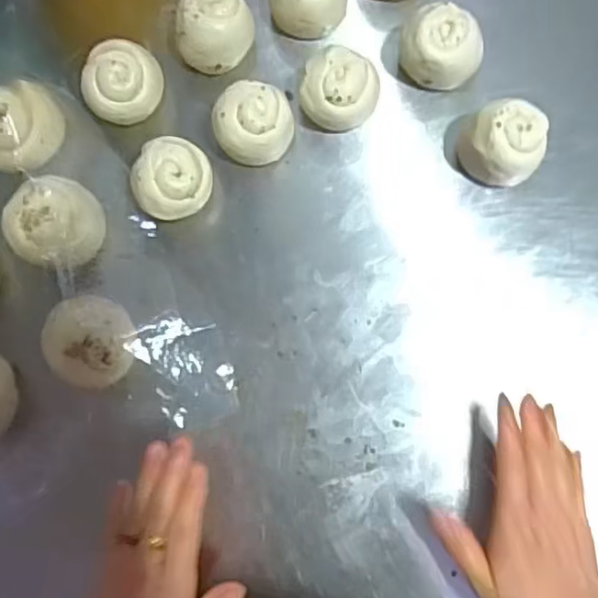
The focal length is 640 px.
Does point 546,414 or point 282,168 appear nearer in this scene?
point 546,414

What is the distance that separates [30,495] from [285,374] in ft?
0.720

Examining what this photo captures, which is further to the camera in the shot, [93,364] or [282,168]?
[282,168]

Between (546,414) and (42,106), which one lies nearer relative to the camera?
(546,414)

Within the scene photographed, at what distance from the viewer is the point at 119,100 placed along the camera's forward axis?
0.503 metres

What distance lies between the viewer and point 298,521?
47.9 cm

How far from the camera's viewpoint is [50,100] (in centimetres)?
52.6

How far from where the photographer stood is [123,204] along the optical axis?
523 mm

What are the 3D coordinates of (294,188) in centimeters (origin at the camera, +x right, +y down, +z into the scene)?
(-0.4, -9.1, 52.8)

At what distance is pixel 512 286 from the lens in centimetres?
50.9

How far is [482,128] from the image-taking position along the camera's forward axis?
0.471 metres

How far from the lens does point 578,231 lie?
50.4 cm

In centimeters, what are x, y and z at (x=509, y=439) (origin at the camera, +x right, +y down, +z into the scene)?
(14.5, 9.7, 44.1)

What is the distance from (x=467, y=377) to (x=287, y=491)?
162mm

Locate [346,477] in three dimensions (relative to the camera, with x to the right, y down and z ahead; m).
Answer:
(0.036, 0.133, 0.480)

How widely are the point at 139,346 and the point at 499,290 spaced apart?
0.924 ft

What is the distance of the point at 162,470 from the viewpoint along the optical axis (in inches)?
16.23

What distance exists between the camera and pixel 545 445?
0.441m

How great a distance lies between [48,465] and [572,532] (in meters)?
0.388

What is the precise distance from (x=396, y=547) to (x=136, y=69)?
41.5cm

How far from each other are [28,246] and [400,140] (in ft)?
1.004
